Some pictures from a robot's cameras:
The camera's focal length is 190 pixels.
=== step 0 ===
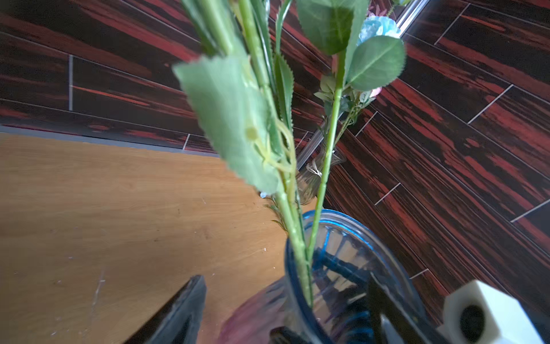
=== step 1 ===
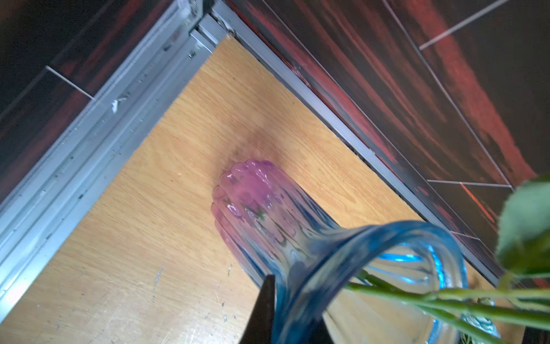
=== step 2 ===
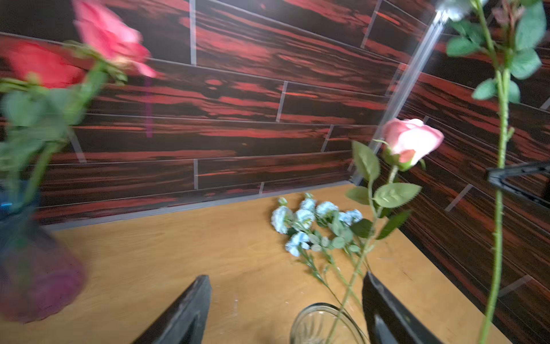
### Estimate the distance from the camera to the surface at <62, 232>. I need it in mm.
451 mm

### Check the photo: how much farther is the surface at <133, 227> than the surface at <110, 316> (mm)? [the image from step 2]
139 mm

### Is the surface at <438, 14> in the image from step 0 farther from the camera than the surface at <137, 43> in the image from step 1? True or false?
True

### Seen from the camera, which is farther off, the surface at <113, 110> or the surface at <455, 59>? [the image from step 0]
The surface at <455, 59>

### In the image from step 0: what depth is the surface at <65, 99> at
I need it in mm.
350 mm

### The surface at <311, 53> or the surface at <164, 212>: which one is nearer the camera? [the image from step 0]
The surface at <164, 212>

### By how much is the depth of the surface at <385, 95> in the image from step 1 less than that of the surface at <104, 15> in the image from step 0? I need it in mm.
55 mm

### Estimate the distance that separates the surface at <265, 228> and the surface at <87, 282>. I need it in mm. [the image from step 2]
407 mm

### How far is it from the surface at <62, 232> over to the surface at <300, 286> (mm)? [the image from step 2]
582 mm

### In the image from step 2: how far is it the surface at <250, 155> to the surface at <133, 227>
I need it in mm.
358 mm

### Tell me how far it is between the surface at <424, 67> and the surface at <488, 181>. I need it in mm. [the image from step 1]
201 mm

